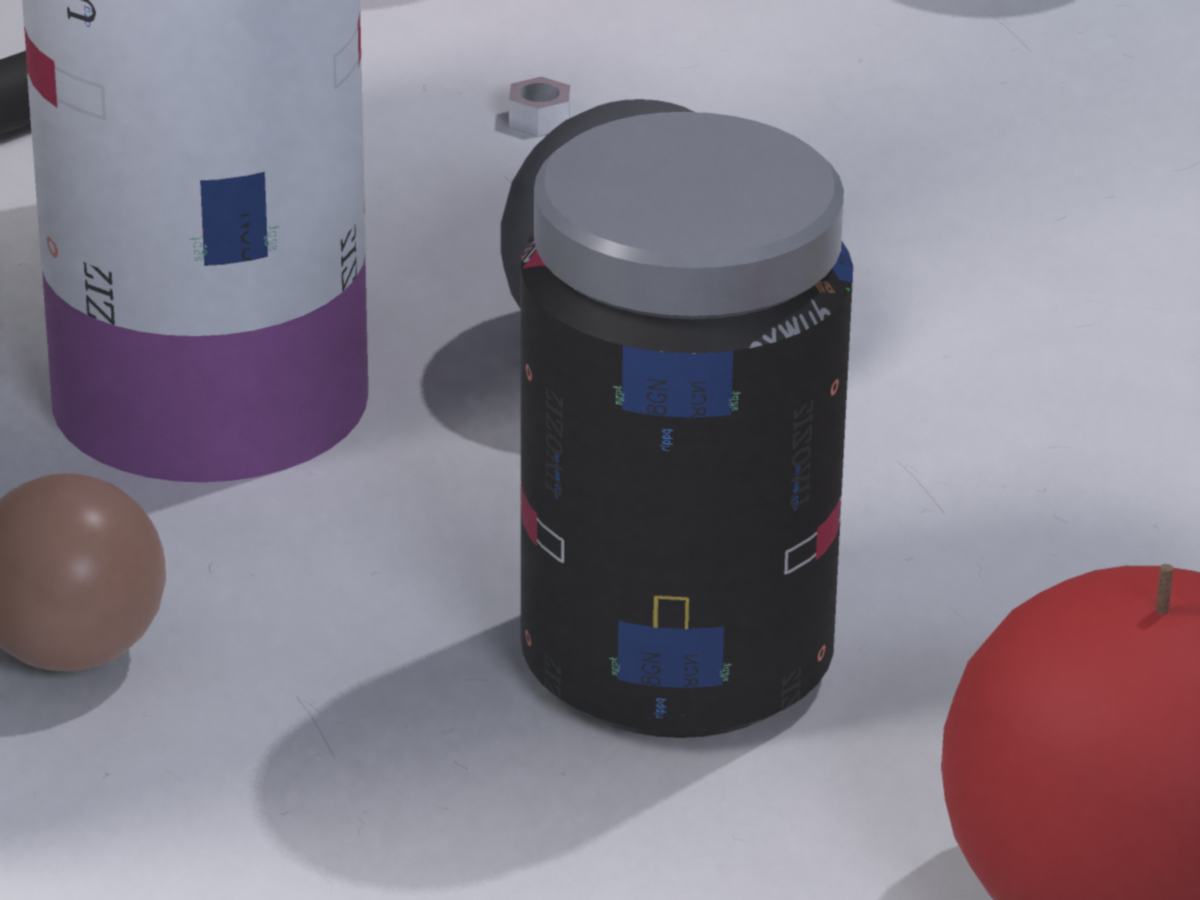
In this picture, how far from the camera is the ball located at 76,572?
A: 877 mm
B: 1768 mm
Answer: A
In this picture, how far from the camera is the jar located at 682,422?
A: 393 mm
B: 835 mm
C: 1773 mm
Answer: B
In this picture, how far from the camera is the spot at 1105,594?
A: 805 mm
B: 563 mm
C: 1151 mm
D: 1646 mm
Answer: A
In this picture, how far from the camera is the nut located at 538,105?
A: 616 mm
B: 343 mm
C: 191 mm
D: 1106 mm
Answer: D
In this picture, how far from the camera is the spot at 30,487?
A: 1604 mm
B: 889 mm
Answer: B
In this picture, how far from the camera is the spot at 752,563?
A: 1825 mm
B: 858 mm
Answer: B
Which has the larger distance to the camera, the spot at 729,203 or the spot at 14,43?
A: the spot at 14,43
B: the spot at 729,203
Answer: A
